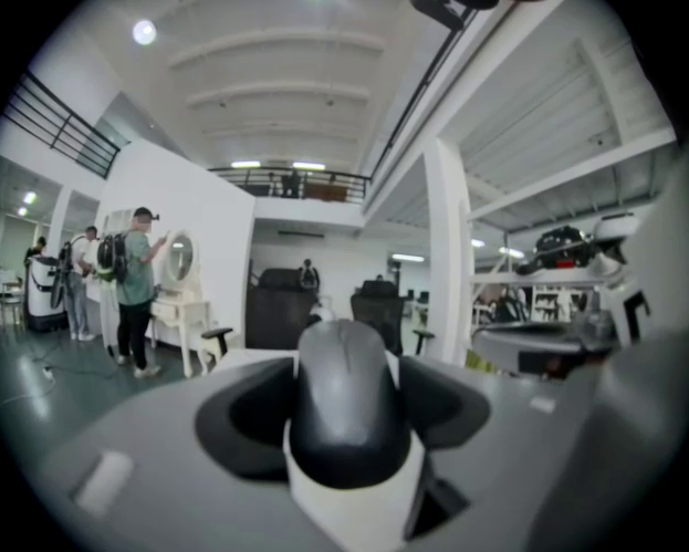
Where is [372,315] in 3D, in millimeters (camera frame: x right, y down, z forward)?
(242, 350, 1426)

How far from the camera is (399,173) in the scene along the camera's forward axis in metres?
1.75

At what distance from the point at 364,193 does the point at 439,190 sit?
2817 mm

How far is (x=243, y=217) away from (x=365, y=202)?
7.094ft

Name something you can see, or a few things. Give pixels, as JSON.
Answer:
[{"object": "mouse", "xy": [347, 399]}]

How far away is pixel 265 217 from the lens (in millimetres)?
3062

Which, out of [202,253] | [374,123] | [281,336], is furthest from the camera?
[374,123]

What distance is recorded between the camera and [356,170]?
16.278 ft

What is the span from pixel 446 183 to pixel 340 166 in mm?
6108

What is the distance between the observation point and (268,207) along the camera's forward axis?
3073 millimetres

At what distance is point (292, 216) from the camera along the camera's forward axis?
3.14 meters

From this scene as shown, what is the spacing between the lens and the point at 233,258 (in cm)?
167.0

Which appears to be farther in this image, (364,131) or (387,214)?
(364,131)

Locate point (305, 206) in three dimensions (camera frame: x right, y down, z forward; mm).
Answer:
(-781, -1408, 3181)

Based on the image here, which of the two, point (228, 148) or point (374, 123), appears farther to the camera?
point (228, 148)

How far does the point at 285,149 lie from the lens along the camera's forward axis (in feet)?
16.51

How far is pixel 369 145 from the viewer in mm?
3794

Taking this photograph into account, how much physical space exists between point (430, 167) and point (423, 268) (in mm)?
5242
